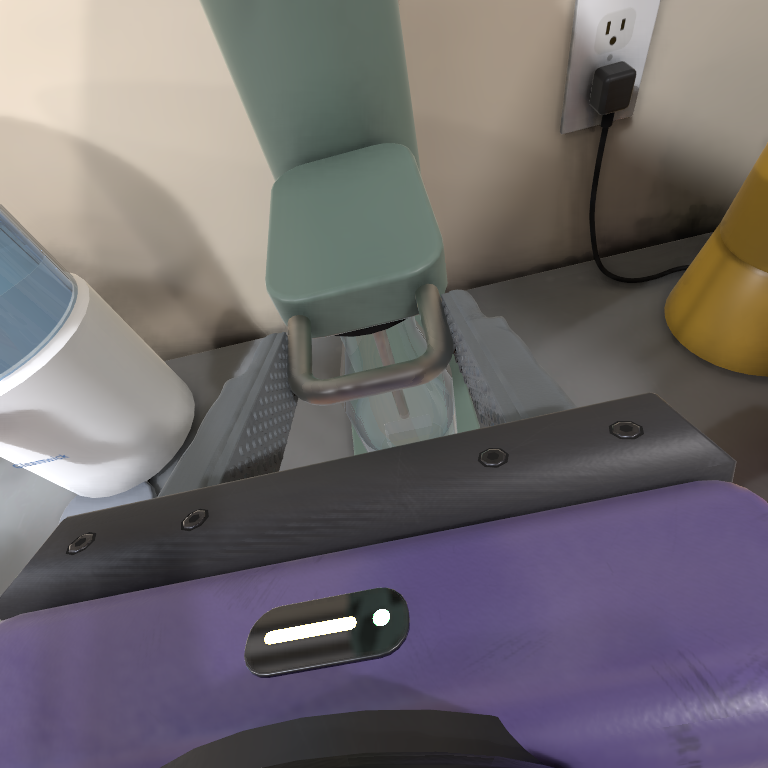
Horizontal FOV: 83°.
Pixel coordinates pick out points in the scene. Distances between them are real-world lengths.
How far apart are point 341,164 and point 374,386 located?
0.14m

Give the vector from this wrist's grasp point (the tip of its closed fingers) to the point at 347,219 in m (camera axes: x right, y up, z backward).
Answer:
(-0.011, 0.058, -0.018)

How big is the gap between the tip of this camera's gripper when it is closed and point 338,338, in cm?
37.6

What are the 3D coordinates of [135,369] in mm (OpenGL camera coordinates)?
(-247, 14, -430)

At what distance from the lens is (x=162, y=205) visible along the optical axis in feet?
1.45

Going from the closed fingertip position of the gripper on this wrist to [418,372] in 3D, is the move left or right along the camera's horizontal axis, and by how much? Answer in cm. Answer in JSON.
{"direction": "right", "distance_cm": 1.9}

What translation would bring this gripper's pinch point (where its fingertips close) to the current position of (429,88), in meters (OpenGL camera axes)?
(0.047, 0.245, -0.203)

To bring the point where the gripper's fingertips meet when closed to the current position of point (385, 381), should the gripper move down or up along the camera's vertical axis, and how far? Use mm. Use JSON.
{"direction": "down", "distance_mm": 19}

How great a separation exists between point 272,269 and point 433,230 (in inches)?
2.85

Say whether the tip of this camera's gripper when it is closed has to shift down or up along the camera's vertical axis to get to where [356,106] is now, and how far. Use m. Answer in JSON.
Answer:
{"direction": "up", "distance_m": 0.128}

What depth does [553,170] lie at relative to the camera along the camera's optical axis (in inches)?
18.24

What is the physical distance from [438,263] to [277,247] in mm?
76

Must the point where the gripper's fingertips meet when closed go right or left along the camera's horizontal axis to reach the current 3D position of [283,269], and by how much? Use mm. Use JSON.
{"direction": "left", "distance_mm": 38}

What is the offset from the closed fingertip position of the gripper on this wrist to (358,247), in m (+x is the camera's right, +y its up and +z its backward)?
(-0.005, 0.040, -0.004)

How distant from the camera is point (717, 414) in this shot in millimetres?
401

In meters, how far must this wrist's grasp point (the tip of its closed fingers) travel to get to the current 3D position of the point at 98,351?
0.32

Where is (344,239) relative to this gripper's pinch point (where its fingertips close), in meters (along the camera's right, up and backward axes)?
(-0.011, 0.045, -0.009)

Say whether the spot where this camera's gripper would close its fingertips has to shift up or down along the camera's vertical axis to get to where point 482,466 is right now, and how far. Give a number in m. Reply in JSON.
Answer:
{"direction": "down", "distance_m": 0.032}

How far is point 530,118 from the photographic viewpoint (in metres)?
0.42

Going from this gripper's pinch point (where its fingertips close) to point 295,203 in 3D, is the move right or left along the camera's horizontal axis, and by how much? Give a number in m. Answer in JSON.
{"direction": "left", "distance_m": 0.039}
